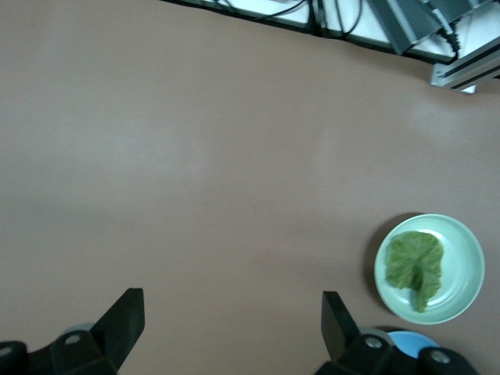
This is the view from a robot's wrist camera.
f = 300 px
Question: Would you say the pale mint green round plate near x=462, y=263 is wider than 100 mm?
A) Yes
B) No
Answer: A) Yes

Question: Using the wrist camera's axes, express the position of the pale mint green round plate near x=462, y=263 relative to the crinkled dark green lettuce leaf near x=416, y=251 as left/right, up/down and forward/back distances.
A) right 88 mm, up 22 mm, forward 2 mm
B) right 88 mm, down 22 mm, forward 2 mm
C) left 88 mm, up 22 mm, forward 2 mm
D) left 88 mm, down 22 mm, forward 2 mm
Answer: B) right 88 mm, down 22 mm, forward 2 mm

